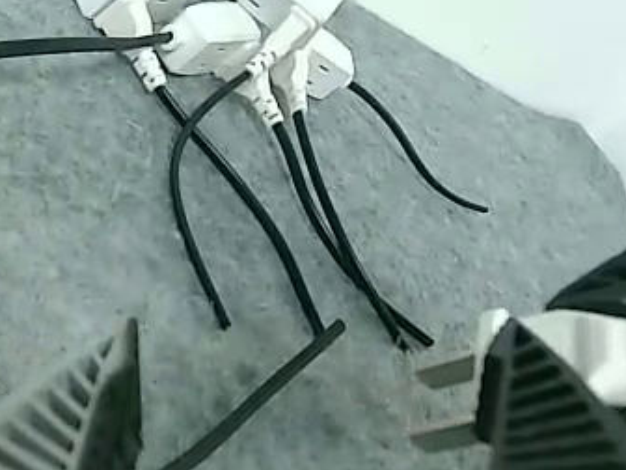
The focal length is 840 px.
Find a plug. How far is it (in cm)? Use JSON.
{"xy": [217, 34], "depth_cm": 36.4}
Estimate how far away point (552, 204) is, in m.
0.600
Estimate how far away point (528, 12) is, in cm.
63.6
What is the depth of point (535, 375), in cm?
10.3
